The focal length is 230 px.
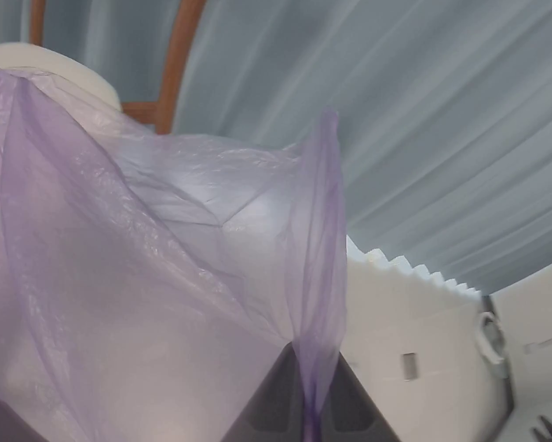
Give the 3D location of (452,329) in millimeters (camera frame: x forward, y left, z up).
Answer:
(986, -995, -626)

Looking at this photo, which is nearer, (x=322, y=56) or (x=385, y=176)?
(x=322, y=56)

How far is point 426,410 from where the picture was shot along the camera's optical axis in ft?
2.087

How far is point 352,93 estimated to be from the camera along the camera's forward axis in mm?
422

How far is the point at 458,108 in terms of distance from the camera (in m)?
0.402

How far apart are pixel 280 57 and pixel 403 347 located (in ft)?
3.443

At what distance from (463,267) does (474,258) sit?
0.098m

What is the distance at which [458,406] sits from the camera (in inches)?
27.62

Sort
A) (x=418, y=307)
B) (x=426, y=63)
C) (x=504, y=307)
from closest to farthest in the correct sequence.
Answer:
1. (x=426, y=63)
2. (x=418, y=307)
3. (x=504, y=307)

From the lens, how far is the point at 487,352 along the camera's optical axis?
0.961 metres

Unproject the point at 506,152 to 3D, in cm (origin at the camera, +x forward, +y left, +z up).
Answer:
(42.9, -64.0, 20.0)

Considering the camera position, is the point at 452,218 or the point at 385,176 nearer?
the point at 385,176

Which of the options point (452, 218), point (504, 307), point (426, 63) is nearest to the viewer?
point (426, 63)

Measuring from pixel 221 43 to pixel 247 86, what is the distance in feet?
0.327

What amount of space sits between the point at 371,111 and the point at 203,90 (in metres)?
0.333

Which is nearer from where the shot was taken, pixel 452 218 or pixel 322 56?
pixel 322 56

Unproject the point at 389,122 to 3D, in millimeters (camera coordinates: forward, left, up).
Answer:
(397, -222, 199)

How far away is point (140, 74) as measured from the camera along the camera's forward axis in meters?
0.369

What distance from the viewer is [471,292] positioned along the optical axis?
4.194 ft

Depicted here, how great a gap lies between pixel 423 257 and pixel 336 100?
2.799 feet

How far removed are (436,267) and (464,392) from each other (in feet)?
2.402

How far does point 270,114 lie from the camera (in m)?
0.402

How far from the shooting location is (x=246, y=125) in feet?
1.461
